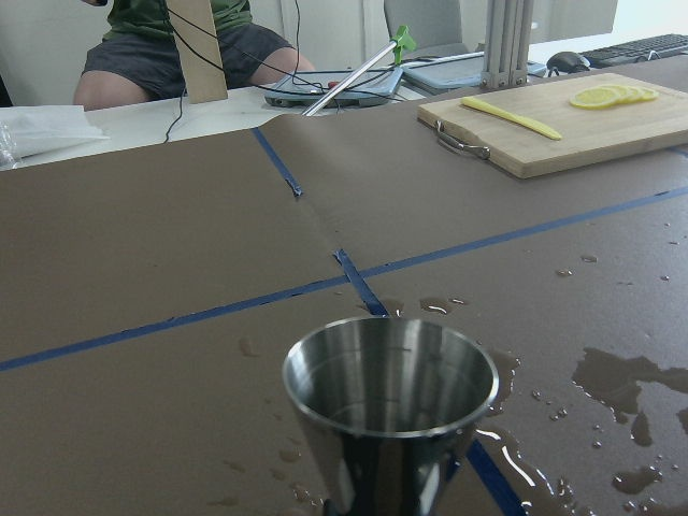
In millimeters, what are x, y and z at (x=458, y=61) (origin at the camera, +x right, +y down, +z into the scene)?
(296, -518, 1300)

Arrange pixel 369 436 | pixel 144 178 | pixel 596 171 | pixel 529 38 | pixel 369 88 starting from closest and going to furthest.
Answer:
1. pixel 369 436
2. pixel 596 171
3. pixel 144 178
4. pixel 529 38
5. pixel 369 88

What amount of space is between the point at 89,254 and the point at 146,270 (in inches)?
2.71

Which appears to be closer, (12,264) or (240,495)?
(240,495)

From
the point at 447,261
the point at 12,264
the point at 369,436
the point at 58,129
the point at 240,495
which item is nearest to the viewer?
the point at 369,436

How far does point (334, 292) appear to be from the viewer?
0.363 meters

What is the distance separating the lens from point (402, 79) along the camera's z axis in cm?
124.6

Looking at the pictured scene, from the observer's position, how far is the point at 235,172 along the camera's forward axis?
57.0 centimetres

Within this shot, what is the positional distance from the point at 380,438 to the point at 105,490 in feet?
0.567

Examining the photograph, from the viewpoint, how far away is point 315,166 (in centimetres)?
56.9

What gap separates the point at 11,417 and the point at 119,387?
0.060 meters

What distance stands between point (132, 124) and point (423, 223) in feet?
3.004

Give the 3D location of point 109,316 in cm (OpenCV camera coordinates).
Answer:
(-16.9, 4.0, 35.8)

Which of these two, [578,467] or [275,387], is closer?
[578,467]

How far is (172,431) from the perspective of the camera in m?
0.269

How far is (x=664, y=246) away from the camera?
0.385 meters

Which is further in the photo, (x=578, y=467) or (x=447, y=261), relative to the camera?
(x=447, y=261)

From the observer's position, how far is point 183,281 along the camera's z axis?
390 millimetres

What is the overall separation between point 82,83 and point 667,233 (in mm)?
1398

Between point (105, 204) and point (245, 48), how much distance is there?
109.5cm

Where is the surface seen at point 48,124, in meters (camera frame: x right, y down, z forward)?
(-0.592, -0.274, 0.998)

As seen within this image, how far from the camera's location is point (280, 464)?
247mm

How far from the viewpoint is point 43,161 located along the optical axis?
0.946 m
